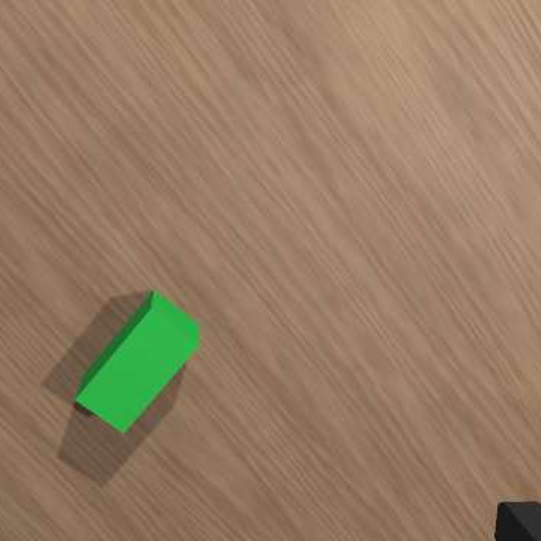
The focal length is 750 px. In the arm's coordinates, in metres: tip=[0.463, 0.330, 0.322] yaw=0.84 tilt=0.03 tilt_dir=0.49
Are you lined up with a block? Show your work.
Block: pixel (139, 362)
Spot straight below the gripper: (194, 154)
Gap right in the image ≈ -0.028 m
Gap up in the image ≈ -0.098 m
Image right, in the arm's axes = (cos(yaw), sin(yaw)) = (cos(0.84), sin(0.84)) = (0.667, 0.745)
Image up, in the arm's axes = (-sin(yaw), cos(yaw)) = (-0.745, 0.667)
Move = gap right × image right + gap up × image up = -0.028 × (0.667, 0.745) + (-0.098) × (-0.745, 0.667) = (0.054, -0.086) m
Target = tip + move = (0.463, 0.330) + (0.054, -0.086) = (0.517, 0.244) m
Distance to move = √(0.054² + (-0.086)²) = 0.102 m
Lined up (within 0.02 m)? 0.102 ≥ 0.02, so no
